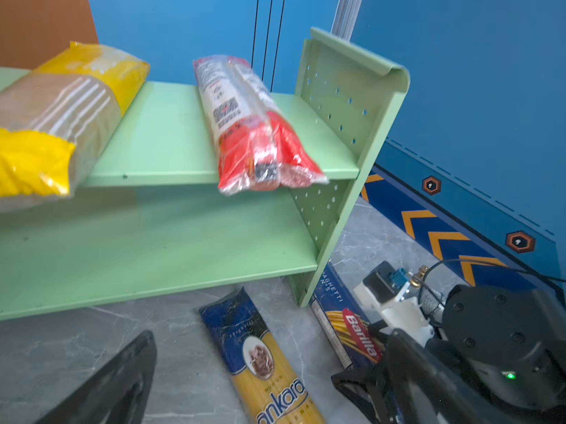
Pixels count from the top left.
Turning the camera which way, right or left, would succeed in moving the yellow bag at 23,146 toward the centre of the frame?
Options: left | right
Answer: left
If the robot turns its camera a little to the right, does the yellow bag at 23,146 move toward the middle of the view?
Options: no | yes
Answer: no
